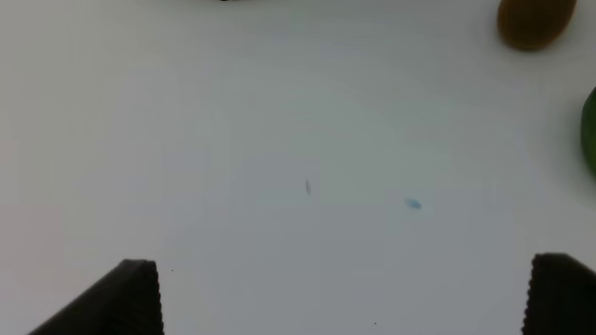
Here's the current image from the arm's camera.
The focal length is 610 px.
The fingertips would draw level with the brown kiwi after a forward move of 36.2 centimeters.
I need to move sideways to line up with the brown kiwi, and the move is 16.0 centimeters right.
